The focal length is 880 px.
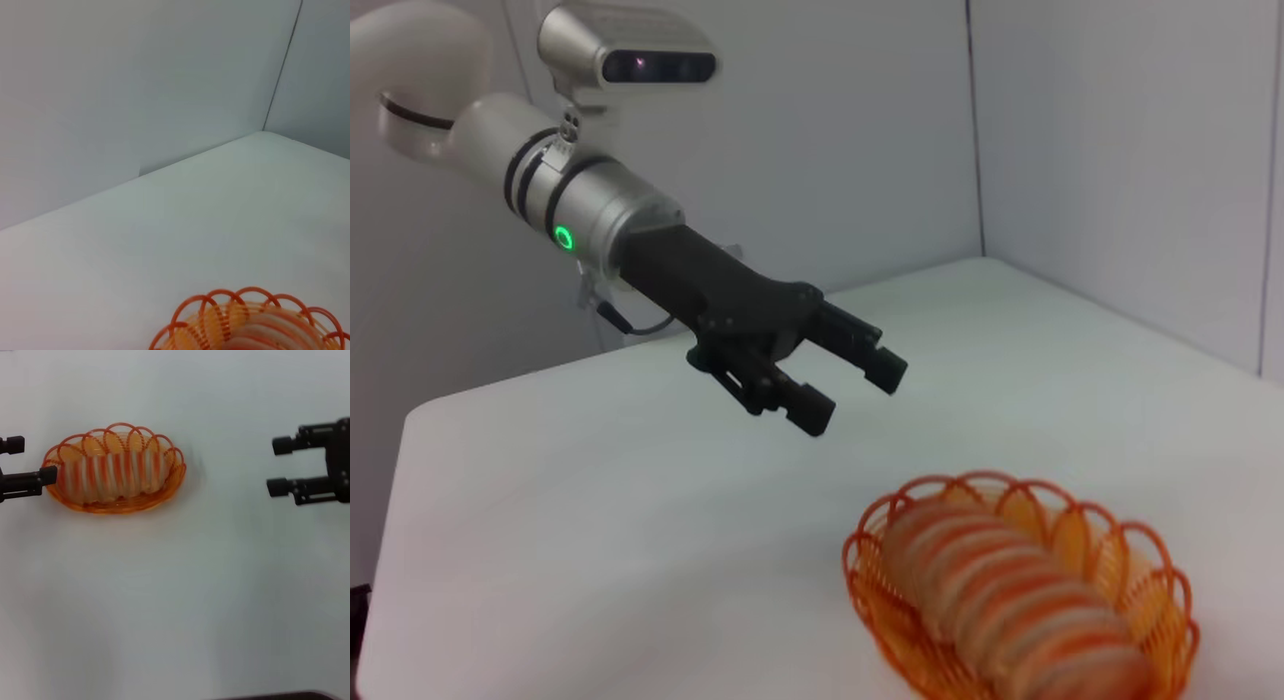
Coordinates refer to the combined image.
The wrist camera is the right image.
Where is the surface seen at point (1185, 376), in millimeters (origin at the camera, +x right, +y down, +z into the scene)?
(253, 16, 627)

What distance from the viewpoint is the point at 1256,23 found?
53.2cm

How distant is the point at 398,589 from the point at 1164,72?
1.966 ft

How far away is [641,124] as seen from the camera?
2.615 feet

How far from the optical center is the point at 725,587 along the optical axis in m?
0.480

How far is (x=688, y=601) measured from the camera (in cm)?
47.5

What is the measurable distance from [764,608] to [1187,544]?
219 millimetres

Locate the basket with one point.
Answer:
(865, 566)

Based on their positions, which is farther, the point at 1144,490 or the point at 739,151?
the point at 739,151

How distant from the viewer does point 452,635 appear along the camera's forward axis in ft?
1.575

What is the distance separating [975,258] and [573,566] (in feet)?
1.859

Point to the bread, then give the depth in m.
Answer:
[1009,618], 0.348 m

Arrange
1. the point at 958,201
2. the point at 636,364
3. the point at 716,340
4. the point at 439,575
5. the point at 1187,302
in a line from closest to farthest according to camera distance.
the point at 716,340 → the point at 439,575 → the point at 1187,302 → the point at 636,364 → the point at 958,201

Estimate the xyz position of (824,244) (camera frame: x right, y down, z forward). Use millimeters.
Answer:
(-3, -110, 895)

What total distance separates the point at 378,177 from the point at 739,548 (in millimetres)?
543

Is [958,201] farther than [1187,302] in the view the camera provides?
Yes

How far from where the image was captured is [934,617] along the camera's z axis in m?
0.383

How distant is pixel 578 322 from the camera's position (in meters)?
0.918

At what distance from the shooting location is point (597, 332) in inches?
35.46
